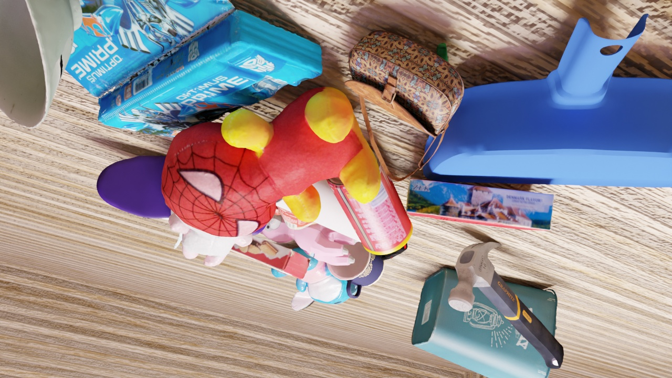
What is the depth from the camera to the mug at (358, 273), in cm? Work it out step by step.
Edges: (346, 291), (383, 260)
Real size across the view ~ 8.8 cm
Apparent size = sqrt((383 - 346)**2 + (291 - 260)**2) = 48 px
Focal length ~ 480 px
Depth = focal length * real size / apparent size = 480 * 8.8 / 48 = 88.0 cm
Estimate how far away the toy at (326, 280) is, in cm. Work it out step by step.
Edges: (296, 286), (361, 286)
Real size across the view ~ 14.0 cm
Apparent size = 361 - 296 = 65 px
Depth = focal length * real size / apparent size = 480 * 14.0 / 65 = 103.4 cm
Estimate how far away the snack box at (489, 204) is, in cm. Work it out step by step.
Edges: (407, 196), (551, 213)
Real size across the view ~ 16.7 cm
Apparent size = sqrt((551 - 407)**2 + (213 - 196)**2) = 145 px
Depth = focal length * real size / apparent size = 480 * 16.7 / 145 = 55.3 cm
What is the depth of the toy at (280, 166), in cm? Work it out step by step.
Edges: (162, 192), (365, 138)
Real size across the view ~ 20.7 cm
Apparent size = sqrt((365 - 162)**2 + (192 - 138)**2) = 210 px
Depth = focal length * real size / apparent size = 480 * 20.7 / 210 = 47.3 cm
